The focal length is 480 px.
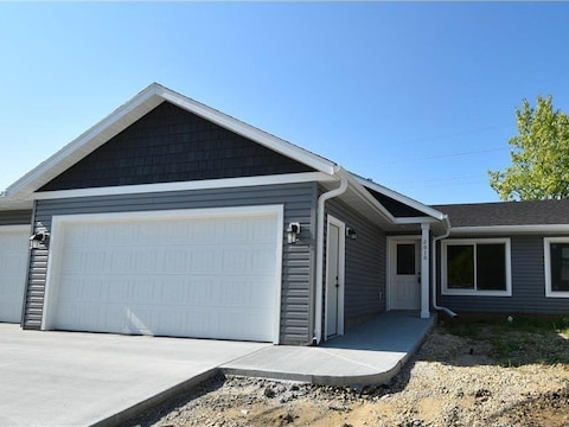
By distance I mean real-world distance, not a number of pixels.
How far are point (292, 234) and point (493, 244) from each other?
8.17 metres

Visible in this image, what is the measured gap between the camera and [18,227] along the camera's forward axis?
426 inches

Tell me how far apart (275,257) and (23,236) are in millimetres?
6617

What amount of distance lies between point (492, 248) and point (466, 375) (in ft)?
27.6

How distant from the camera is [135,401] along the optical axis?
4.18 m

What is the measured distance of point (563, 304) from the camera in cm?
1234

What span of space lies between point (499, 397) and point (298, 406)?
204cm

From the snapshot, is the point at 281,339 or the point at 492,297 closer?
the point at 281,339

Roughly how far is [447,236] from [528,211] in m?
2.66

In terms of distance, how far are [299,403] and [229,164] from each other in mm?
4426

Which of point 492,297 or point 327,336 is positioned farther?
point 492,297

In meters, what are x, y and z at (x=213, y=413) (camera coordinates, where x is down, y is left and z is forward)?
(1.83, 0.64, 4.38)

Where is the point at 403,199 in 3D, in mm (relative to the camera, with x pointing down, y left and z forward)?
(-327, -2859, 11442)

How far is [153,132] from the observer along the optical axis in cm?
882

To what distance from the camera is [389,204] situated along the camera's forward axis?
1177cm

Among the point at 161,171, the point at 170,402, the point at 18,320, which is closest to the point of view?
the point at 170,402

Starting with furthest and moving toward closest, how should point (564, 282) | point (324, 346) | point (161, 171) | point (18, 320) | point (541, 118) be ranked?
point (541, 118)
point (564, 282)
point (18, 320)
point (161, 171)
point (324, 346)

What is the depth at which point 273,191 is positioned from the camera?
7.73 meters

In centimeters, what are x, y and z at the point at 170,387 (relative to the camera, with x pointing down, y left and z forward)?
(168, 110, 463)

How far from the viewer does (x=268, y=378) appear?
5253mm

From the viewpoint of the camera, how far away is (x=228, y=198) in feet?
26.3

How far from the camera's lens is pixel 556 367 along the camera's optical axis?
20.8 feet

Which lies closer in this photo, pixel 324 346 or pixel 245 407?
pixel 245 407
